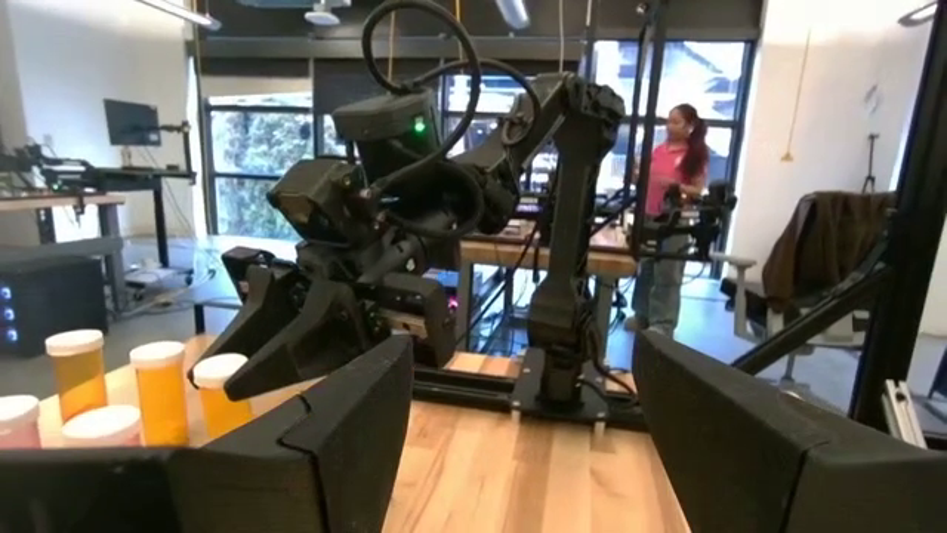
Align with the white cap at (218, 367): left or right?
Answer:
left
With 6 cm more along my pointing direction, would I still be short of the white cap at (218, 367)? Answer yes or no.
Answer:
yes
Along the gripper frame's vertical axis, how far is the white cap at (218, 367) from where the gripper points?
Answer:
down: 8.3 cm
